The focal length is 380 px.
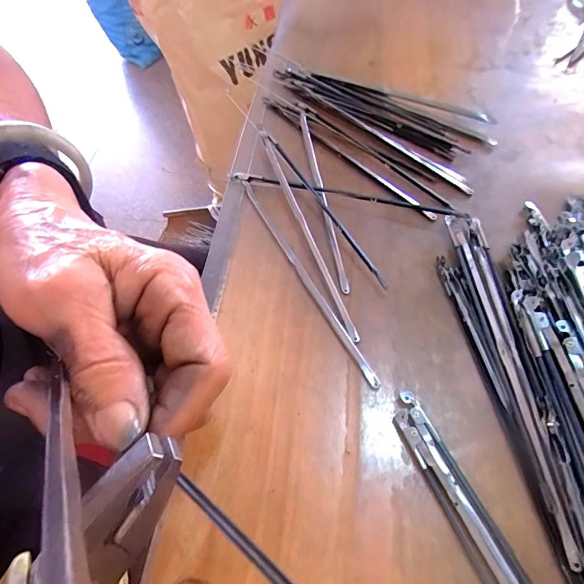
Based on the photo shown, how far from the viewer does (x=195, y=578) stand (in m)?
0.166

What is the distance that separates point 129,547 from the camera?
106 millimetres

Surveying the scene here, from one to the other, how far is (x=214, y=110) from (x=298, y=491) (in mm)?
753

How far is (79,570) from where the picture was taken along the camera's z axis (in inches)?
3.96

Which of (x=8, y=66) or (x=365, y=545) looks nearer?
(x=365, y=545)

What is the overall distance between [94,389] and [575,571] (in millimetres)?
199

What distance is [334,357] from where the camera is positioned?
0.217m

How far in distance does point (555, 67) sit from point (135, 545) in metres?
0.475

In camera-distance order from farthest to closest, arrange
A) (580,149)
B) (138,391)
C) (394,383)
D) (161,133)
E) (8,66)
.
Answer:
(161,133) > (580,149) > (8,66) > (394,383) > (138,391)

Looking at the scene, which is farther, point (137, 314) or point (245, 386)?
point (245, 386)

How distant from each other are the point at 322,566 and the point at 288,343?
4.23 inches

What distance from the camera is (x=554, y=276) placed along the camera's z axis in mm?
199

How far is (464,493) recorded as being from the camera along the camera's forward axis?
0.570ft

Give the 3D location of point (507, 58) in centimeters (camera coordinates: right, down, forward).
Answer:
(20.6, -22.3, 36.6)

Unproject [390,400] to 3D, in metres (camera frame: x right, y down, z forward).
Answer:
(0.052, 0.057, 0.201)

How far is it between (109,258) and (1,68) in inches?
8.09

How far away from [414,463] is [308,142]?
9.55 inches

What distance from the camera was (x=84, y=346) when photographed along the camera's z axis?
5.12 inches

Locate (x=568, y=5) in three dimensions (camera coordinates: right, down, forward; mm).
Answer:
(307, -318, 426)

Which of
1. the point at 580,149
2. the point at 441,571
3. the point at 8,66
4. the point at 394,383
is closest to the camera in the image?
the point at 441,571

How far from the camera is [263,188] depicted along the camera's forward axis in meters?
0.286

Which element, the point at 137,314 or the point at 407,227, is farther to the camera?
the point at 407,227

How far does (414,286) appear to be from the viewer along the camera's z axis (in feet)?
0.784
